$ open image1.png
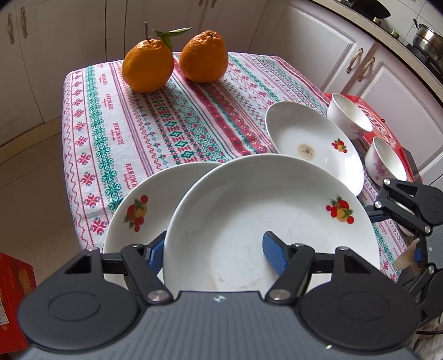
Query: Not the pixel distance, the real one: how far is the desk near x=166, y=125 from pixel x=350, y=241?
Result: 243 mm.
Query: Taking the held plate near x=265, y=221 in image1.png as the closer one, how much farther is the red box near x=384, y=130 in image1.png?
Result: 354 mm.
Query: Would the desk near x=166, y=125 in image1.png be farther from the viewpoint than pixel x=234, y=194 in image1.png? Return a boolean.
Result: True
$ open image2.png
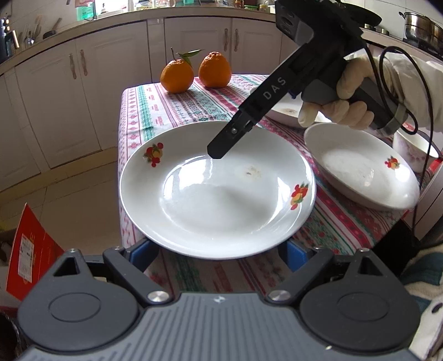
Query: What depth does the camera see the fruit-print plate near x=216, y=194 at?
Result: 184 mm.
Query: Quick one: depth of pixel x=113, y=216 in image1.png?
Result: 143 mm.
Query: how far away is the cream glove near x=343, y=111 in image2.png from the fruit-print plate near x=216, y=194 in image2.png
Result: 147 mm.
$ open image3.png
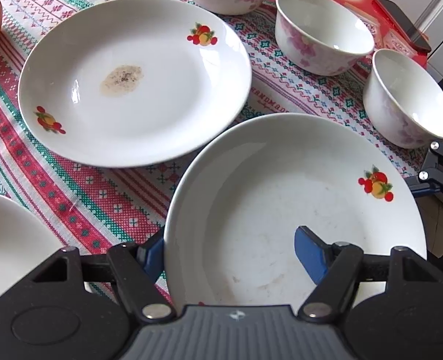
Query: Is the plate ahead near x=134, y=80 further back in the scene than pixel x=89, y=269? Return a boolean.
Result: True
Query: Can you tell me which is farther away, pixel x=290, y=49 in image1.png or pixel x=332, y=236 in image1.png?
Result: Pixel x=290, y=49 in image1.png.
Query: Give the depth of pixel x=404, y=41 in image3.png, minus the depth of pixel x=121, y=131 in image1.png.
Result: 159 mm.
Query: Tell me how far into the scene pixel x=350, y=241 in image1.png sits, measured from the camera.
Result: 155 mm.
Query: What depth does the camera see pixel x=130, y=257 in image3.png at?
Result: 92 mm.
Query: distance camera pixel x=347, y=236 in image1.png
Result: 158 mm.
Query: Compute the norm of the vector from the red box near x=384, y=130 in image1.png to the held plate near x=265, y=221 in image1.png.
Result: 676 mm.
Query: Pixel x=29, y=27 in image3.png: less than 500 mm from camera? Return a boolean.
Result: True
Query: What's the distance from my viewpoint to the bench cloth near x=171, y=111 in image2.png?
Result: 361 mm.
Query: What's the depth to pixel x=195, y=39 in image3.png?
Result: 225 mm.
